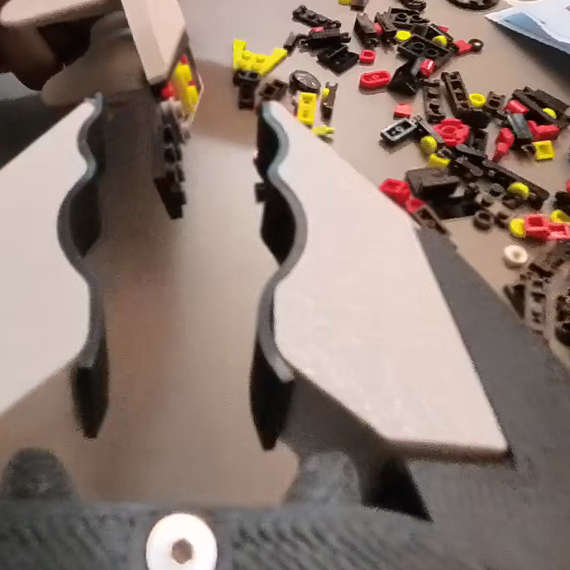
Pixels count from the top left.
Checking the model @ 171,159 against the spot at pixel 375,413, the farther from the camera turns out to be the model @ 171,159.
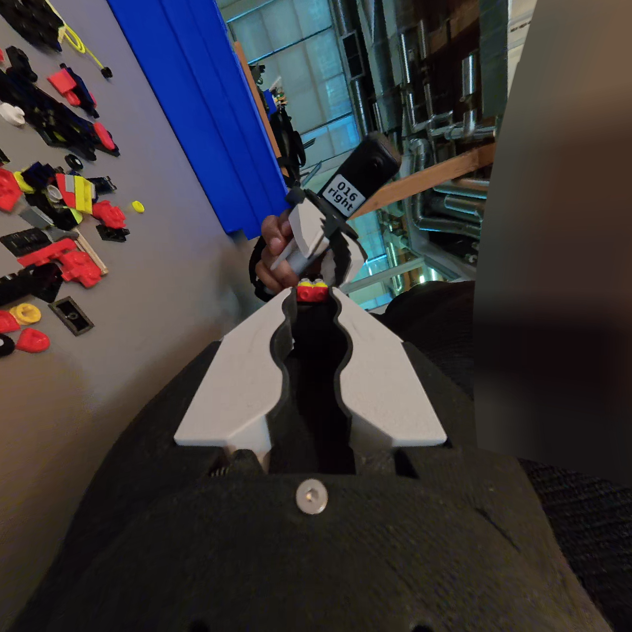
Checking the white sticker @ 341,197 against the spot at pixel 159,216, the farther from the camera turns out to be the white sticker @ 341,197.
